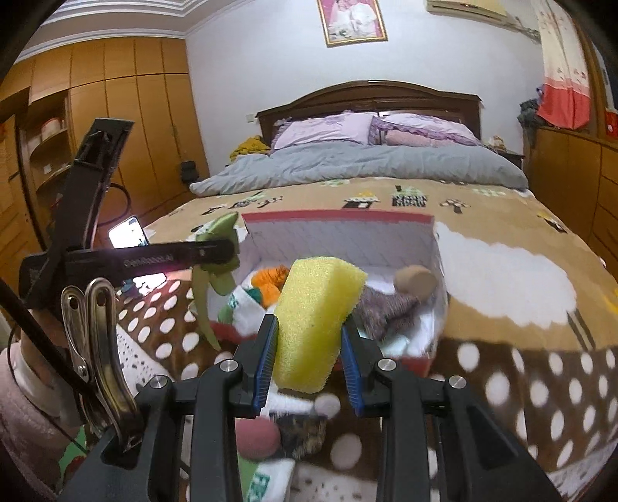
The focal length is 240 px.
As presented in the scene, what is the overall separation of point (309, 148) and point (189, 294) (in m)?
1.260

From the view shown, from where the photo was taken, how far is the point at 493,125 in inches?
52.30

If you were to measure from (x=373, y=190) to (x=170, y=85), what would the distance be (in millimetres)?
2677

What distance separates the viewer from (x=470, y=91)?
1264 mm

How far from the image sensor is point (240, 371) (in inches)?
2.83

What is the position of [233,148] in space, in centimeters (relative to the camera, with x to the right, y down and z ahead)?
(-86.5, -125.4, 239.2)

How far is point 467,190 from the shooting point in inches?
25.11

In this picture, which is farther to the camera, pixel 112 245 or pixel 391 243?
pixel 112 245

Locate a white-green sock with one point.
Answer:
(268, 482)

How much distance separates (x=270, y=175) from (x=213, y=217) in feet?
1.270

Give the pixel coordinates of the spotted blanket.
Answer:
(541, 390)

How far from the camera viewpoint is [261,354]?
82 mm

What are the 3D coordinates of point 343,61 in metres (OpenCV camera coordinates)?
(0.296, -1.744, 1.535)

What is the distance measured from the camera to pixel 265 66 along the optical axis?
1750mm

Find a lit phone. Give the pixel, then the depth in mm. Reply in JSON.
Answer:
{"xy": [129, 231], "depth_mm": 369}

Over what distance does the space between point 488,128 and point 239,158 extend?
6.783 feet

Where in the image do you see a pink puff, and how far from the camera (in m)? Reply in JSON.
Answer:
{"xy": [256, 438], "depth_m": 0.130}

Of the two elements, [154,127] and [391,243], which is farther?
[154,127]

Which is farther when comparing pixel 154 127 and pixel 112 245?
pixel 154 127

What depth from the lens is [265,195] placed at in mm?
905

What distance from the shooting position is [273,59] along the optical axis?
5.539 feet

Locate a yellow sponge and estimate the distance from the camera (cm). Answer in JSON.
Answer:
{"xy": [315, 320], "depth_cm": 10.2}
